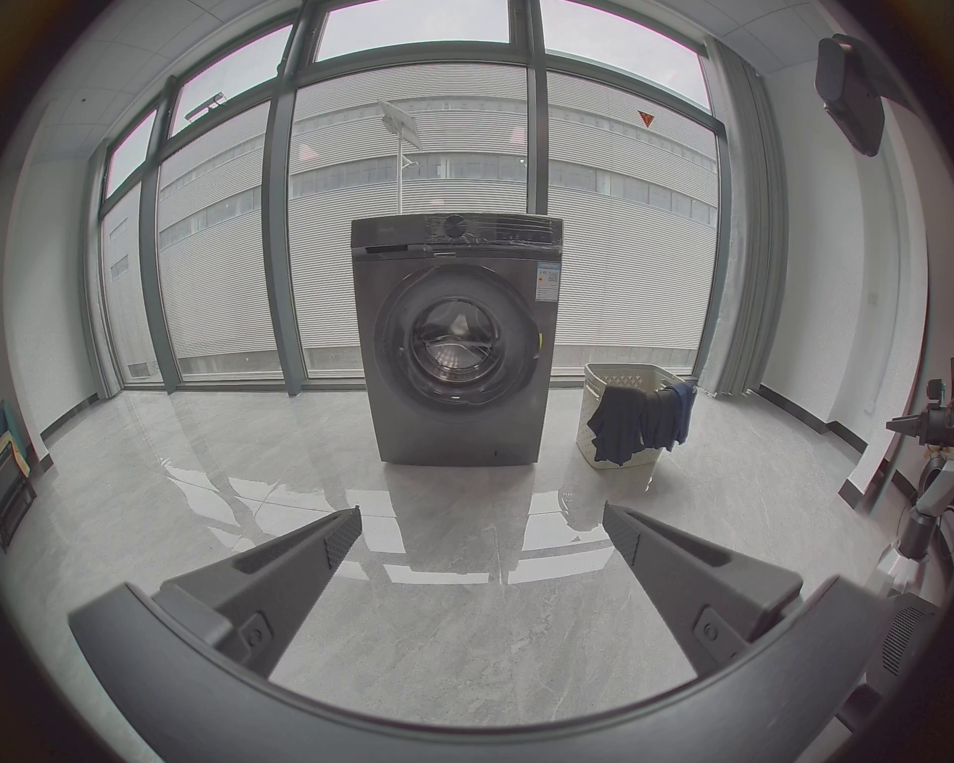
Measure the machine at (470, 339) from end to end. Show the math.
Physical size ≈ 58.0 cm
Endpoints: (360, 339), (553, 339)
Apparent size = 553 - 360 = 193 px
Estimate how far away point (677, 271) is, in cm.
142.8
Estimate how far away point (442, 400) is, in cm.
82.1
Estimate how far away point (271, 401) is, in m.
1.386
